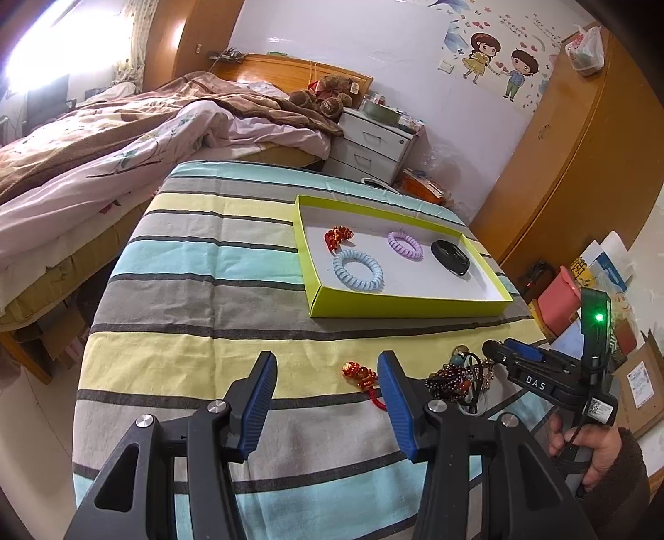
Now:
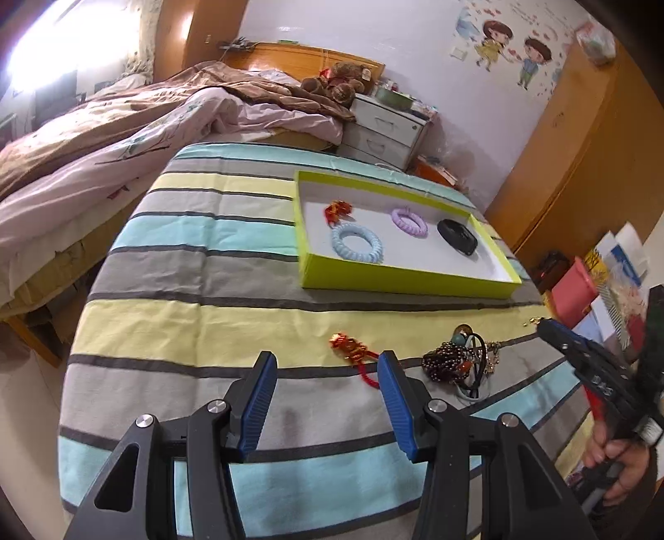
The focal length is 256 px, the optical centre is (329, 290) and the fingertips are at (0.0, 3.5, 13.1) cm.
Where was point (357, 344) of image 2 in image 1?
[368, 371]
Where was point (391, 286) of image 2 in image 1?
[394, 312]
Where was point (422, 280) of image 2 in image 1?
[421, 306]
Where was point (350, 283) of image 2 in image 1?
[355, 311]
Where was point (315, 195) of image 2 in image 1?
[315, 220]
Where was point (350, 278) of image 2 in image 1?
[356, 307]
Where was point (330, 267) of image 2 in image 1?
[339, 298]
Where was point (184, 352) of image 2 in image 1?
[202, 387]
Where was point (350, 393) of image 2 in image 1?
[362, 418]
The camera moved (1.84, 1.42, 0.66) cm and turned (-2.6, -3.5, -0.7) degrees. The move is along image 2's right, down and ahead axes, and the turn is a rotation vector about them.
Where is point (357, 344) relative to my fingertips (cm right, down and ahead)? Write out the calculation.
In image 1: (368, 371)
Lens distortion: small
With the camera's turn undone = (368, 371) rotated by (2.6, 3.5, 0.7) degrees = (383, 360)
Disparity in x = 383 - 357 = 26 px
Pixels from centre = 383 - 329 = 54 px
Depth = (focal length * move right - pixels from centre * move ahead) / disparity = (256 * 1.84 - 54 * 0.66) / 26 = (471.04 - 35.64) / 26 = 435.4 / 26 = 16.7 cm
Right of the camera = (x - centre x) * depth / focal length = (357 - 329) * 16.7 / 256 = 1.8 cm
Down from the camera = (y - centre y) * depth / focal length = (344 - 290) * 16.7 / 256 = 3.5 cm
Offset = (right, down, depth) - fingertips = (1.8, 3.5, 16.7) - (0.0, 3.5, 13.1) = (1.8, 0.0, 3.6) cm
Between the fingers? no
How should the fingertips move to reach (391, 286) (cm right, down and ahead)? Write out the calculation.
In image 1: (394, 312)
Lens distortion: small
With the camera's turn undone = (394, 312) rotated by (2.6, 3.5, 0.7) degrees = (411, 302)
Disparity in x = 411 - 391 = 20 px
Pixels from centre = 411 - 329 = 82 px
Depth = (focal length * move right - pixels from centre * move ahead) / disparity = (256 * 1.84 - 82 * 0.66) / 20 = (471.04 - 54.12) / 20 = 416.92 / 20 = 20.8 cm
Right of the camera ≈ 5.2 cm
Down from the camera ≈ -0.4 cm
Offset = (right, down, depth) - fingertips = (5.2, -0.4, 20.8) - (0.0, 3.5, 13.1) = (5.2, -3.9, 7.7) cm
Between the fingers? no
